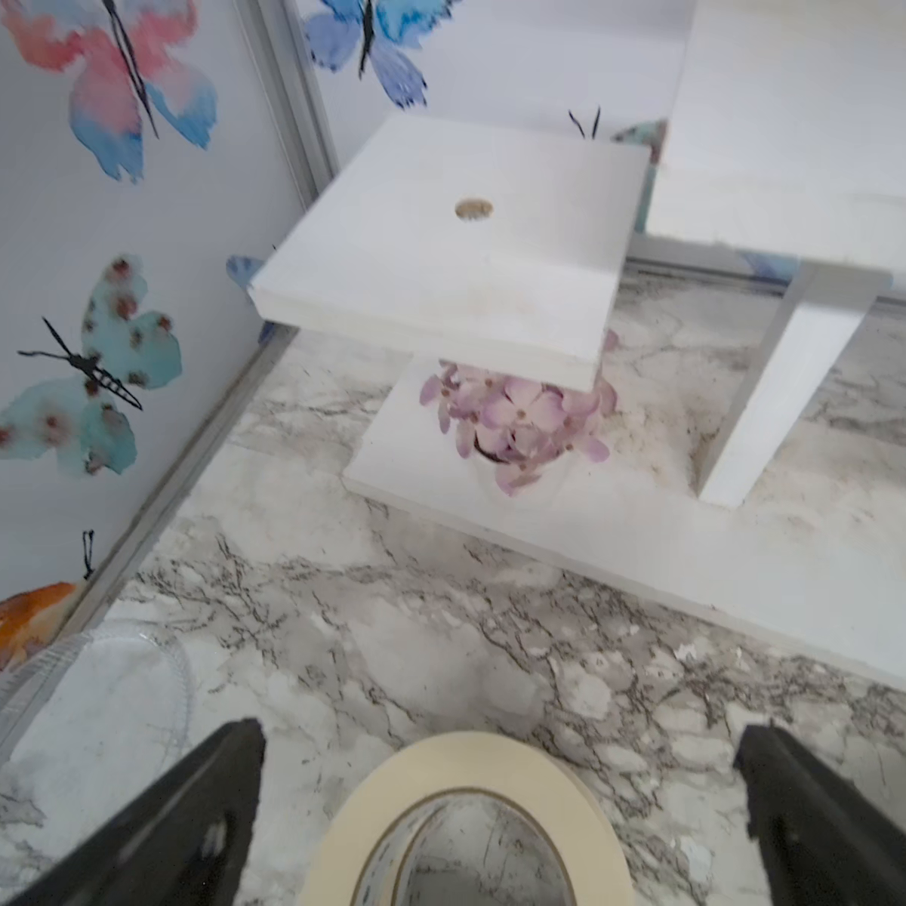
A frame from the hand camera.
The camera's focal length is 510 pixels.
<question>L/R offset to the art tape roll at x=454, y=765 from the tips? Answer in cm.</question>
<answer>1.7 left</answer>
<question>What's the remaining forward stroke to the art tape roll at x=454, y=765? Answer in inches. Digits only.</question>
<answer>2.6</answer>
